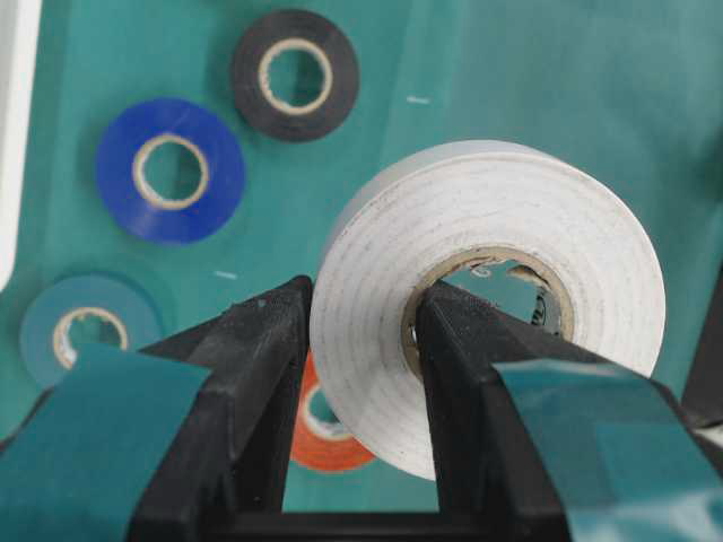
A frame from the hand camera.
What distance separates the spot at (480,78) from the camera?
414 mm
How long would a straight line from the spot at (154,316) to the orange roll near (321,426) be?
117 mm
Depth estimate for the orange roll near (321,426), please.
428 mm
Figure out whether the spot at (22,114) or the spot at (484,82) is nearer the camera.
The spot at (22,114)
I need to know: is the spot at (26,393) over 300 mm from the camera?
Yes
